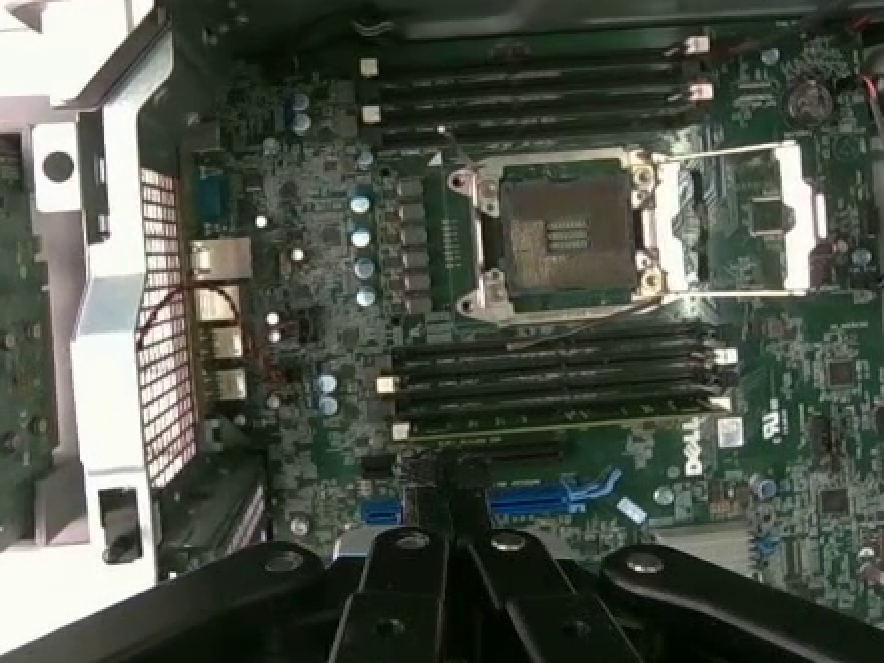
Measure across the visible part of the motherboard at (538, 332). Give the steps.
True span: about 22.2 cm
Edges: (525, 39), (548, 533)
Apparent span = sqrt((548 - 525)^2 + (533 - 39)^2) = 495 px
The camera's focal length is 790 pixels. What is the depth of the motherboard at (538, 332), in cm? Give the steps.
Distance = focal length * true span / apparent span = 790 * 22.2 / 495 = 35.4 cm
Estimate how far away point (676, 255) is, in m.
0.343
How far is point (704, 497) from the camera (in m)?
0.355
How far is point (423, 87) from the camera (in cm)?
34.9
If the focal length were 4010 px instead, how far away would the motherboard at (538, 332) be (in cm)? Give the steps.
Distance = focal length * true span / apparent span = 4010 * 22.2 / 495 = 179.8 cm
